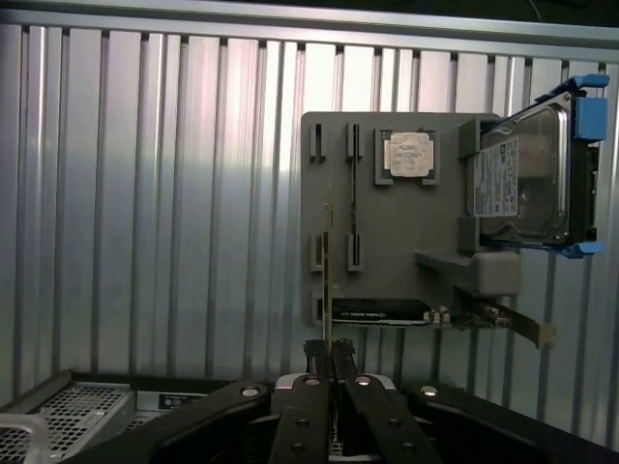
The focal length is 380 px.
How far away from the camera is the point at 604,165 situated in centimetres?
40.5

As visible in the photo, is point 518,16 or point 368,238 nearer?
point 368,238

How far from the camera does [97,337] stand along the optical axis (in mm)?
390

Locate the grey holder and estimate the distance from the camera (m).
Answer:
(388, 243), 0.387 m

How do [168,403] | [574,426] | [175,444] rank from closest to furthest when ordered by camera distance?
[175,444]
[168,403]
[574,426]

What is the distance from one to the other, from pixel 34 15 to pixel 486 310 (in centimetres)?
52.6

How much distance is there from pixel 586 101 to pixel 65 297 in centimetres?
47.6

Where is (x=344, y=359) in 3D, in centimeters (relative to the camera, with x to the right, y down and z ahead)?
(1.3, 4.3, 13.4)

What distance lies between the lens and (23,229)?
1.267ft

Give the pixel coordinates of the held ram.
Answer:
(326, 261)

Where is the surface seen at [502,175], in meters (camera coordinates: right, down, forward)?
(0.161, -0.051, 0.315)

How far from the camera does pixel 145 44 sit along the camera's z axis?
0.389 metres

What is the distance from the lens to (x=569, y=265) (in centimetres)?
40.6

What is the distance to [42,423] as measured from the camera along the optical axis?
26.1 centimetres

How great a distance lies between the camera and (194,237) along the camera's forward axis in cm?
39.1

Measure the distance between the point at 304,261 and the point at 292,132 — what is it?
13.2 centimetres

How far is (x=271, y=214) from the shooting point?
39.3 cm

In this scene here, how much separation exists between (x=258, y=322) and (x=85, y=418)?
17.0 cm

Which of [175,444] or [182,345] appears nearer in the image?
[175,444]
